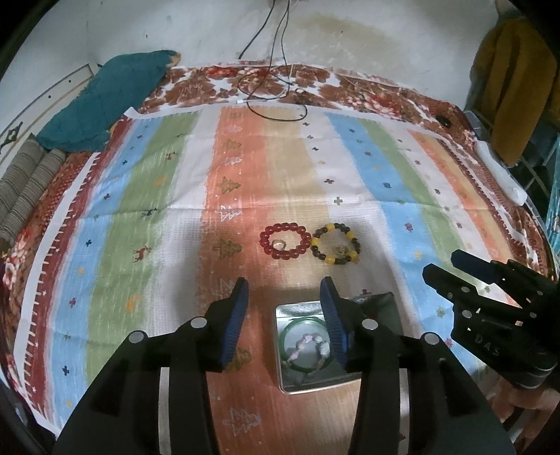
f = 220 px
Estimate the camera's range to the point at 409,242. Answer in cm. It's about 34.6 centimetres away.
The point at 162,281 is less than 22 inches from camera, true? yes
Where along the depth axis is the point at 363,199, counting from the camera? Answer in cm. It's roughly 38.4 centimetres from the lens.
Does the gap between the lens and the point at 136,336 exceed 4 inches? no
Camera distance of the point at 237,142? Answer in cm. It's 44.8 centimetres away.
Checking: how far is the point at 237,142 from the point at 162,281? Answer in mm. 336 millimetres
